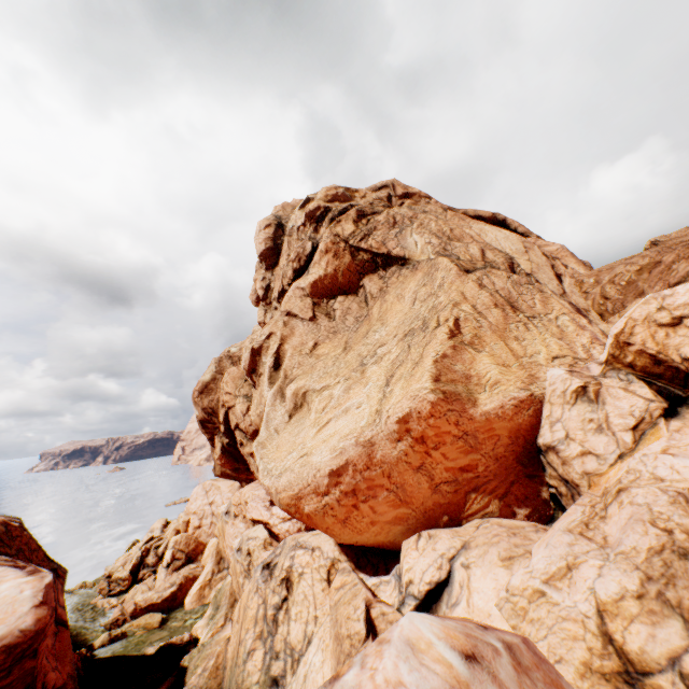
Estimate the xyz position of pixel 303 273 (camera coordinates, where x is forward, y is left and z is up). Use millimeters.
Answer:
(22703, 2731, 4647)

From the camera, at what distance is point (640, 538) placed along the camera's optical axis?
7.08m

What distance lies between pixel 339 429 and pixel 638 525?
355 inches

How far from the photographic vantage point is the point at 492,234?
896 inches

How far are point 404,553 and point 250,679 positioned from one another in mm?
7115

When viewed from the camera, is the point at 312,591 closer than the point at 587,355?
Yes

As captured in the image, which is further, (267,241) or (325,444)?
(267,241)

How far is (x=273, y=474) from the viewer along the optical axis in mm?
13289

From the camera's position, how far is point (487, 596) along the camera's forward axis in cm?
880

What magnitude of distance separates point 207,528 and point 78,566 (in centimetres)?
2471

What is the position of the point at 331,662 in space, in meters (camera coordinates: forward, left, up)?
(10.96, 0.43, -10.12)

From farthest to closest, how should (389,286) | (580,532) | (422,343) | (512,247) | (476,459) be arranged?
(512,247)
(389,286)
(422,343)
(476,459)
(580,532)

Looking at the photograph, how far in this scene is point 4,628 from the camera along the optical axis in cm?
1330

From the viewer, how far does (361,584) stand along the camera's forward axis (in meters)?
12.3

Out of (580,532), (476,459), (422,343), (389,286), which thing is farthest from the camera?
(389,286)

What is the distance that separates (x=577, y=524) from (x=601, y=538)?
0.71 meters

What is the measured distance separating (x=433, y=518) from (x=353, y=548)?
374cm

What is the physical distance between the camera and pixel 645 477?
27.9 ft

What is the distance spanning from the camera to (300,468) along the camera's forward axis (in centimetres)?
1274

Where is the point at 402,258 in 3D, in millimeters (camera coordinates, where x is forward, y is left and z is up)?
(21266, -3555, 5283)

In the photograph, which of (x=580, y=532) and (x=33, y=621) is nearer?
(x=580, y=532)

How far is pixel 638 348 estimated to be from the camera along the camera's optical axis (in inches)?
445

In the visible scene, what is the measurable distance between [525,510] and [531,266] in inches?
568
